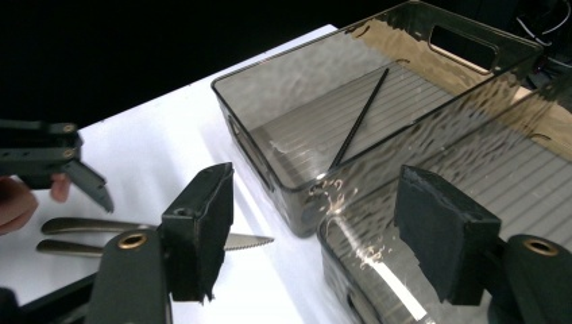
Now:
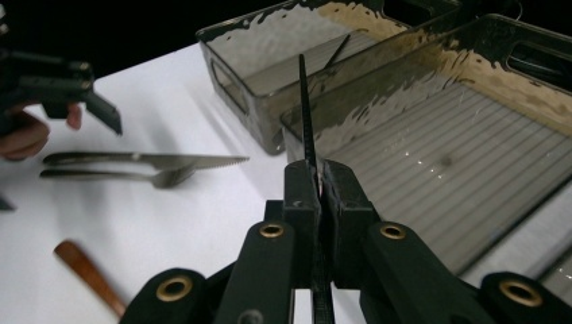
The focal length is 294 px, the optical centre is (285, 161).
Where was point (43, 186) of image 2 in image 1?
[42, 261]
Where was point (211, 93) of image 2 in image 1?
[228, 143]
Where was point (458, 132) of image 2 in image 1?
[537, 216]
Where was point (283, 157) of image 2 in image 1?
[314, 244]
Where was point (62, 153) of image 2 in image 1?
[62, 218]
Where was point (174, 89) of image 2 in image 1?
[188, 135]
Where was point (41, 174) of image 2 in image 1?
[38, 247]
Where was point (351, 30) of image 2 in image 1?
[389, 61]
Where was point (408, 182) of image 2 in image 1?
hidden
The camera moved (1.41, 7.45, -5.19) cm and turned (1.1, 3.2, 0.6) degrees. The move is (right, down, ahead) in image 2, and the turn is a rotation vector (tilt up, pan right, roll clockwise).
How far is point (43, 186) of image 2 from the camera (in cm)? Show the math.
Match in image 1: (42, 261)
Lens distortion: small
With the camera's turn undone = (42, 261) rotated by (-1.1, -3.2, -0.6) degrees = (12, 275)
Parallax in y = 275 - 186 = 89 px
Pixels from centre = 275 - 161 = 114 px
Depth = (focal length * move down - pixels from centre * move ahead) / parallax = (294 * 7.45 - 114 * (-5.19)) / 89 = (2190.3 - (-591.66)) / 89 = 2781.96 / 89 = 31.3 cm
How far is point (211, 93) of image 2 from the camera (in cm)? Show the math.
Match in image 1: (228, 143)
Lens distortion: small
With the camera's turn undone = (228, 143) rotated by (-1.1, -3.2, -0.6) degrees = (211, 149)
Parallax in y = 149 - 93 = 56 px
Pixels from centre = 149 - 161 = -12 px
Depth = (focal length * move down - pixels from centre * move ahead) / parallax = (294 * 7.45 - (-12) * (-5.19)) / 56 = (2190.3 - 62.28) / 56 = 2128.02 / 56 = 38.0 cm
